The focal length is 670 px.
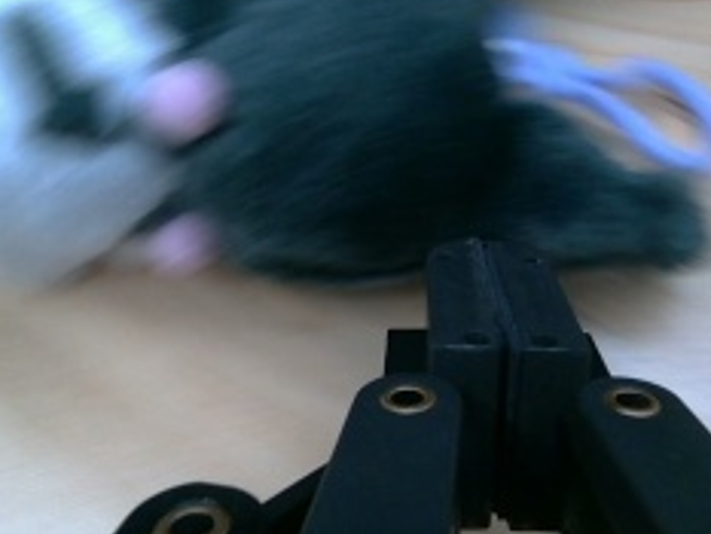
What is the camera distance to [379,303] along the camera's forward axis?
4.81 inches

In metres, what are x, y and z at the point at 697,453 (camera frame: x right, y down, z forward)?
(0.033, 0.018, 0.060)

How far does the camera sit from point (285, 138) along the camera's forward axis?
0.100 m

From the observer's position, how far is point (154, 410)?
0.118 meters

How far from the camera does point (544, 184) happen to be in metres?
0.096

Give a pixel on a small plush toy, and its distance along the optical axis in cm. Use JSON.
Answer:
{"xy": [285, 120], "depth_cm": 9.9}

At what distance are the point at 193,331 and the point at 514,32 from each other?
98 mm

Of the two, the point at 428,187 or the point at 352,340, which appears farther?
the point at 352,340

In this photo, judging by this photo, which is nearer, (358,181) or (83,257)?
(358,181)

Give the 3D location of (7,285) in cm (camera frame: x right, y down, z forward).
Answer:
(-6.6, 0.4, 13.5)

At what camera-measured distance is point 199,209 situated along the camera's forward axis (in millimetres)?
111

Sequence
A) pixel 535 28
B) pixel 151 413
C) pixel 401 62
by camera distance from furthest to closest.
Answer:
1. pixel 535 28
2. pixel 151 413
3. pixel 401 62

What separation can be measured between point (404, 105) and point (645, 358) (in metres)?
0.060

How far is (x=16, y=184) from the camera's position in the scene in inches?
4.17

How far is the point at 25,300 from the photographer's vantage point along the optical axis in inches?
5.23

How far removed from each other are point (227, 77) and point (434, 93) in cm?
3.1

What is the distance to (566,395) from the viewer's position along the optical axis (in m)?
0.072
